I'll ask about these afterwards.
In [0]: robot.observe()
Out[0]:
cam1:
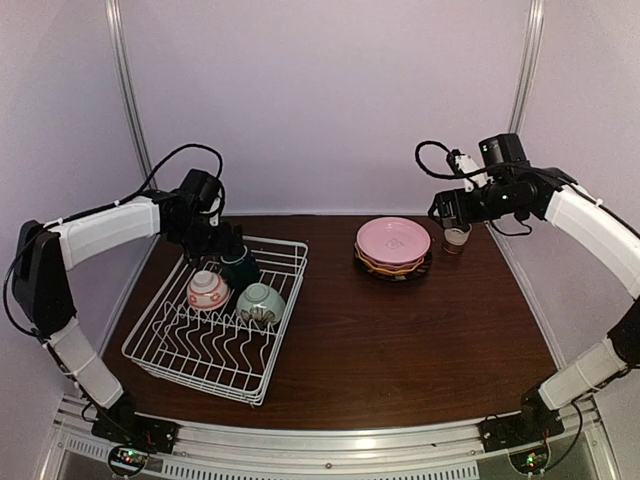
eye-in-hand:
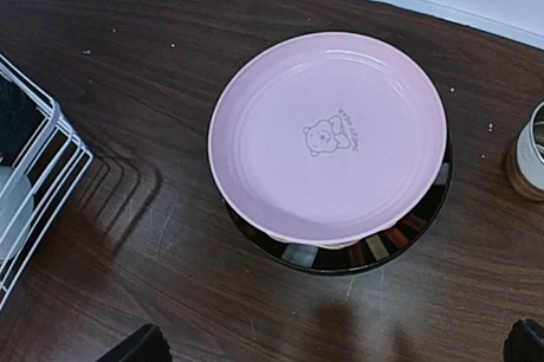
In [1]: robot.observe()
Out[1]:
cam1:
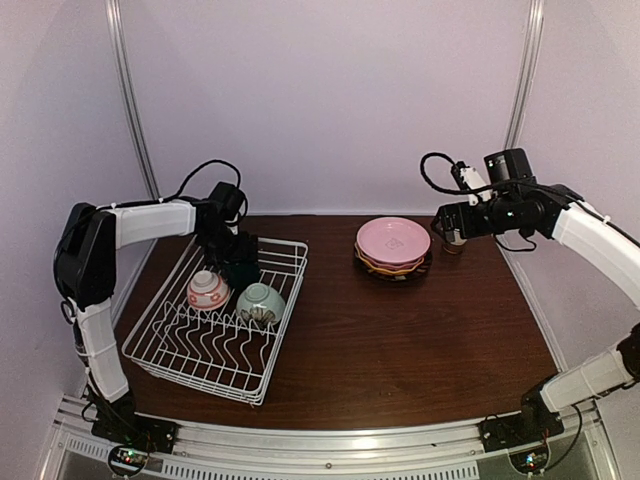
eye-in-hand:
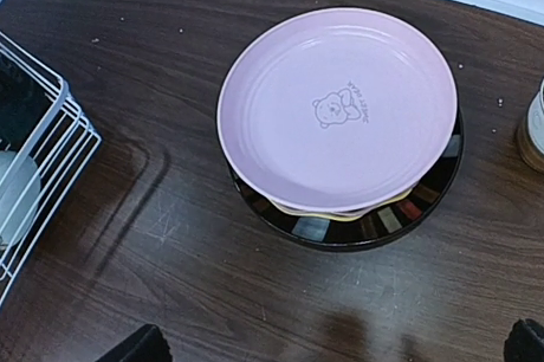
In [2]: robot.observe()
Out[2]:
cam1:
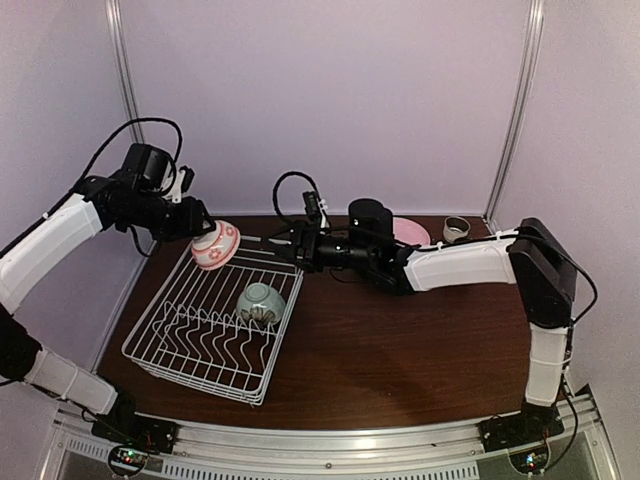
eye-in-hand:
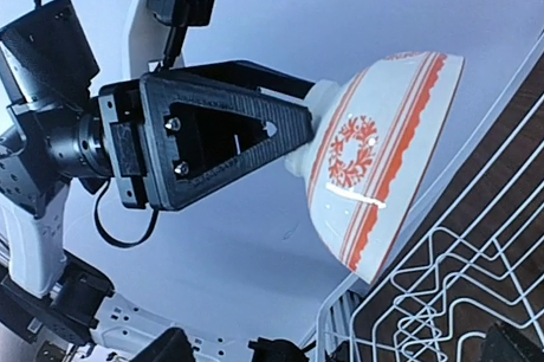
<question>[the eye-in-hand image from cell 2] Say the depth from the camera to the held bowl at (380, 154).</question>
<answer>13.9 centimetres</answer>
